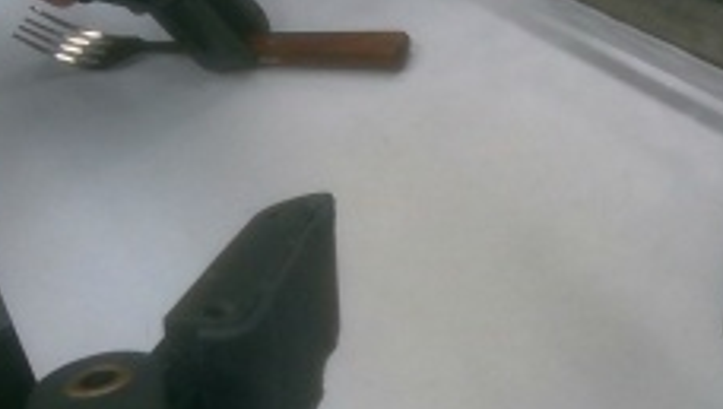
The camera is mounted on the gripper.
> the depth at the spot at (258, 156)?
~28.0 centimetres
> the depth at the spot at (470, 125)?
~25.4 centimetres
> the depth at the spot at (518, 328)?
~19.8 centimetres
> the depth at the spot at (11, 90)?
~36.5 centimetres
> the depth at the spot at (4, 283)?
~28.1 centimetres
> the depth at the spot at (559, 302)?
~19.8 centimetres
